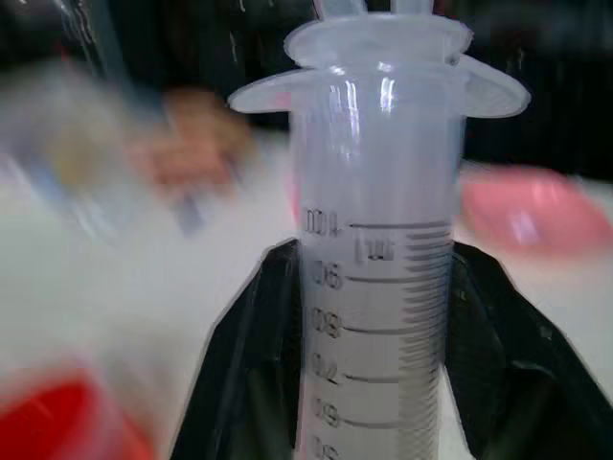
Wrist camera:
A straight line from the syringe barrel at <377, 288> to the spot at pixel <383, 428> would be 3 cm long.
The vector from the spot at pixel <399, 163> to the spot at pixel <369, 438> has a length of 6 cm.
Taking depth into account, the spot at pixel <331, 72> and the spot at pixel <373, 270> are 4 cm apart.
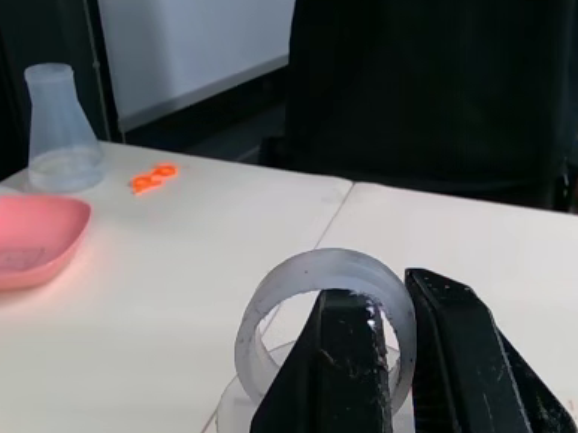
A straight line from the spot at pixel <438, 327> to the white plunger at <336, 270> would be 2 cm long.
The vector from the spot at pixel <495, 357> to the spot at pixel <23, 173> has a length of 72 cm.
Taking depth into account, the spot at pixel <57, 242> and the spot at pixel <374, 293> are 54 cm apart.
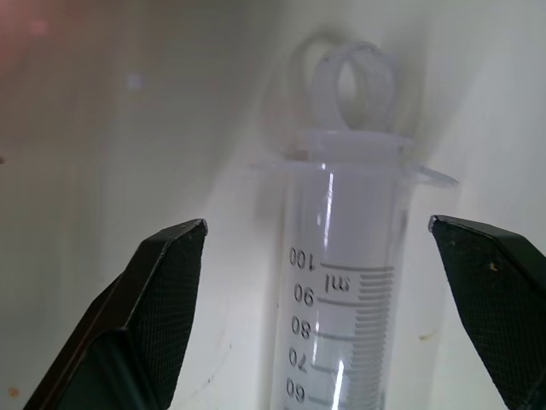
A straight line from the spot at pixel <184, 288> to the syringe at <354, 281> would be 5 cm long.
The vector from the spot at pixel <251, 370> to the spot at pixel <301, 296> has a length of 4 cm.
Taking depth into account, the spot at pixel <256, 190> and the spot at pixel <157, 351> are 6 cm apart.
